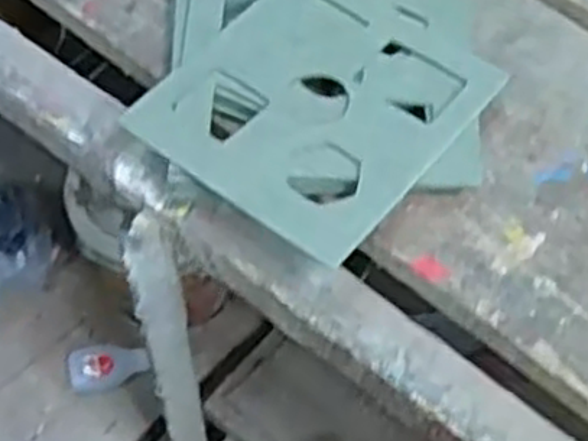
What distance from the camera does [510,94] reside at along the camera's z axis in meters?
0.47

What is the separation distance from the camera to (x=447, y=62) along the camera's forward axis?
0.46 metres

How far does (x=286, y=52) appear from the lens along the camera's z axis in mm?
462

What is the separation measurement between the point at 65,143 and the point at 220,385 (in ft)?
0.94

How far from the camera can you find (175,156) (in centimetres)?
42.7

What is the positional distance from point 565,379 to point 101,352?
463 millimetres

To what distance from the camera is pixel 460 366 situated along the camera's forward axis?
41.2 centimetres

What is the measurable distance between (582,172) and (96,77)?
0.828 feet

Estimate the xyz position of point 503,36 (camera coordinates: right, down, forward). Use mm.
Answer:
(107, -93, 498)

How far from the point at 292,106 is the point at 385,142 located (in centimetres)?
4.6

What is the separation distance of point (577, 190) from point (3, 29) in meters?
0.30

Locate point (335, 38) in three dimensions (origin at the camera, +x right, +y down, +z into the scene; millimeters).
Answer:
(20, -86, 467)

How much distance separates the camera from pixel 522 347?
396mm

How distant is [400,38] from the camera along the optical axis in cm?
46.9

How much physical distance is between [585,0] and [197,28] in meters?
0.20

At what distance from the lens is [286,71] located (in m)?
0.46

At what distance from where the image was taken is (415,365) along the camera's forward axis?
1.357 feet

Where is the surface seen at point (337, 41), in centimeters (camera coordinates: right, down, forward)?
(2.1, -8.4, 46.6)
